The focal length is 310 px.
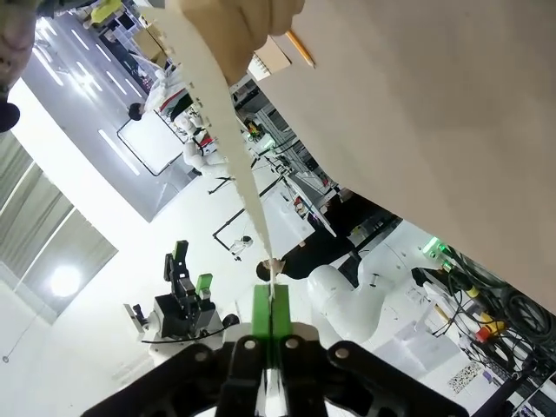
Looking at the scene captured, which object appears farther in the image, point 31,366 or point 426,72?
point 31,366

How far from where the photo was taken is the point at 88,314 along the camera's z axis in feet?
11.972

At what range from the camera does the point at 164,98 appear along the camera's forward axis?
3.086 metres

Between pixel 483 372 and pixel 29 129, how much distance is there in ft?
15.107

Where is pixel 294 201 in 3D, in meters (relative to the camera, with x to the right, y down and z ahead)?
(0.126, -0.110, 2.670)

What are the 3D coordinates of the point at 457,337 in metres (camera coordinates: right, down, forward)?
(0.685, 0.474, 1.014)

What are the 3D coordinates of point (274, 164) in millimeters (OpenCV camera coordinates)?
(-44, -425, 2689)

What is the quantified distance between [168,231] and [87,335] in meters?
1.954

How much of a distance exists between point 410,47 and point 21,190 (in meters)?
4.465

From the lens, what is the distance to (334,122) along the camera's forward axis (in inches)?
19.33

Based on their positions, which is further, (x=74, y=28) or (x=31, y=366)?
(x=74, y=28)

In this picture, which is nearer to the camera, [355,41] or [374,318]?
[355,41]

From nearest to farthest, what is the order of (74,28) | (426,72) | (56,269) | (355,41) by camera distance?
(426,72) → (355,41) → (56,269) → (74,28)

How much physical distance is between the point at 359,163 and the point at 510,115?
1.270ft

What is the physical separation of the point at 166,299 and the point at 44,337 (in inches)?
176.05

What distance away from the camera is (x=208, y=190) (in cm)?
383.7

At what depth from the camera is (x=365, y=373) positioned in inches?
3.24

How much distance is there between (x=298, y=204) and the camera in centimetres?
262.7

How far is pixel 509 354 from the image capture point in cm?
67.4

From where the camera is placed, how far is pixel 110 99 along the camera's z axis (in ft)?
14.498

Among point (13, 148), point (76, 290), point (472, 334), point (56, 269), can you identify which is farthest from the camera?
point (76, 290)

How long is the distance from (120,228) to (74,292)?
1324mm

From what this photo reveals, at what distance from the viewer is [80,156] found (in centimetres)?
324.3
